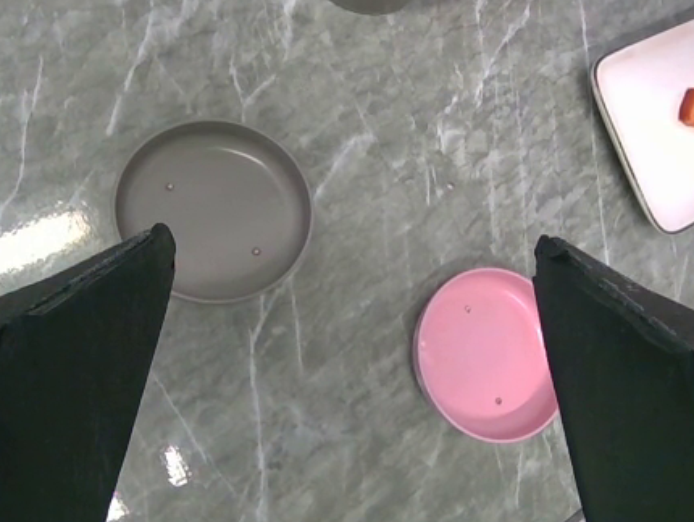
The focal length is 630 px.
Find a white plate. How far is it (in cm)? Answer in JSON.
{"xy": [686, 172], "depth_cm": 53.8}
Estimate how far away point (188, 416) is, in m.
0.36
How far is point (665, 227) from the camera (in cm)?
49.7
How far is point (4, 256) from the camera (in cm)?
33.9
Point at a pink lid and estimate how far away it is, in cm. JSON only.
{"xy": [481, 362], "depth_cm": 43.2}
